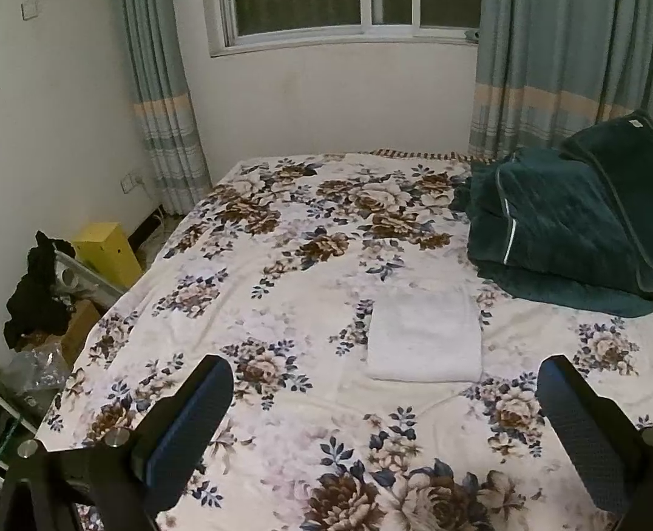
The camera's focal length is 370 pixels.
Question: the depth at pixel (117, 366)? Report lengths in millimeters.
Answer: 874mm

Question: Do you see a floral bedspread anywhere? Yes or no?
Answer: Yes

